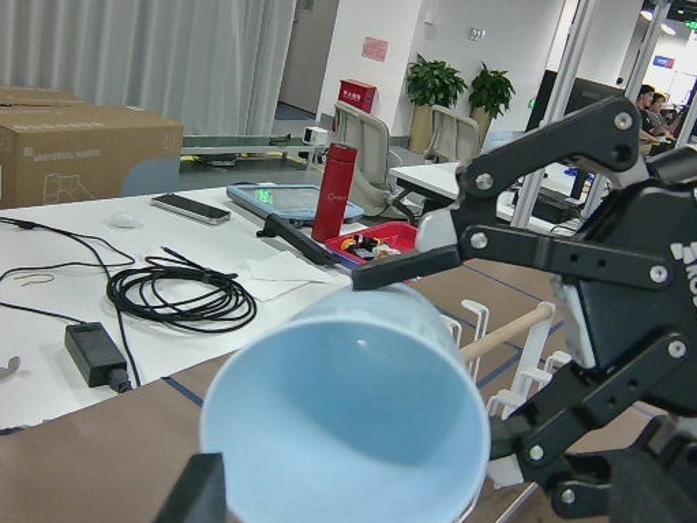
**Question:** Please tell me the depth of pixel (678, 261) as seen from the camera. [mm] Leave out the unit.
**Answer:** 234

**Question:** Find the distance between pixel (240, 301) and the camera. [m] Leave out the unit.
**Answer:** 1.066

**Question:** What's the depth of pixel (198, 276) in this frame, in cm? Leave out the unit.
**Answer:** 110.3

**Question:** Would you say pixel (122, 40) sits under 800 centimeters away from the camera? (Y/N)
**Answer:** Y

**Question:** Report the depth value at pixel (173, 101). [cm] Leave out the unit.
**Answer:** 411.8

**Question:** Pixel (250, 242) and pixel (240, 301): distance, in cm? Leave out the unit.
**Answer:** 27.6

